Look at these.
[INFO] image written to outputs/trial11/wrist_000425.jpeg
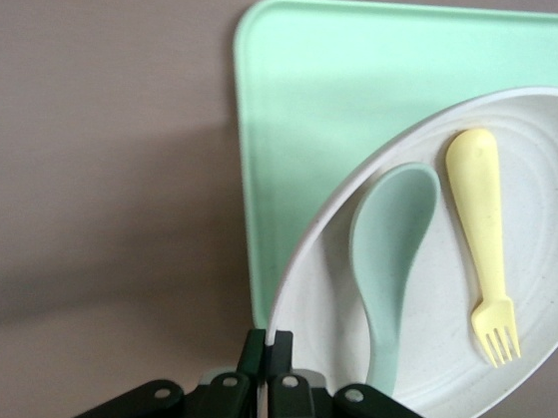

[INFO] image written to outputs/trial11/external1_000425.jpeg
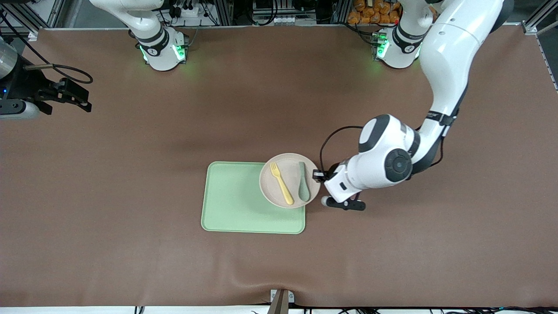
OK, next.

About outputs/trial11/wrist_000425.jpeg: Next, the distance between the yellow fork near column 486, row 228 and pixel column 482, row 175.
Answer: 1.1 inches
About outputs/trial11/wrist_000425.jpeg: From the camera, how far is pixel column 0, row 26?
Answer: 8.8 inches
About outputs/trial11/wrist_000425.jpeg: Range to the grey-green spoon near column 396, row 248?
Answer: 6.3 inches
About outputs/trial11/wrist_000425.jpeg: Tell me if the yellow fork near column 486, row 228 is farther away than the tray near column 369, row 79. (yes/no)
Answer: no
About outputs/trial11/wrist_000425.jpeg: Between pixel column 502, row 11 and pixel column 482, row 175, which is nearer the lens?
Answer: pixel column 482, row 175
